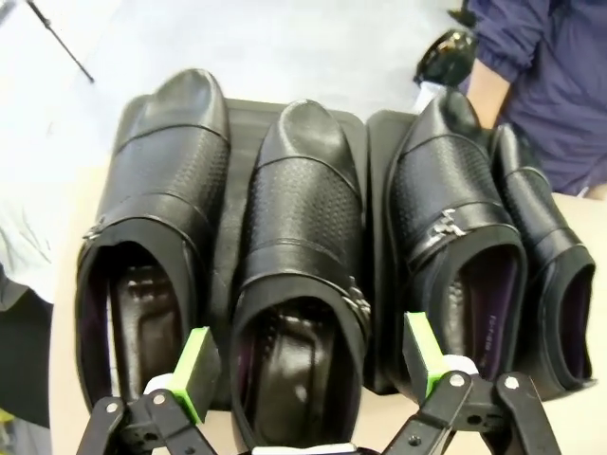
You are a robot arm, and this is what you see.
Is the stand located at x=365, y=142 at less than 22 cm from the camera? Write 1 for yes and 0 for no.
0
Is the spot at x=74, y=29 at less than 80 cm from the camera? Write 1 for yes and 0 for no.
0
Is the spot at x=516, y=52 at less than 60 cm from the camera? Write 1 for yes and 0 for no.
1
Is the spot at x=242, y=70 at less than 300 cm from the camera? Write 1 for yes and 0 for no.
1
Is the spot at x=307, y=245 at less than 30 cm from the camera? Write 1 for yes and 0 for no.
1
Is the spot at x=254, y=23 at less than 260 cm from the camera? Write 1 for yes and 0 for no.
1
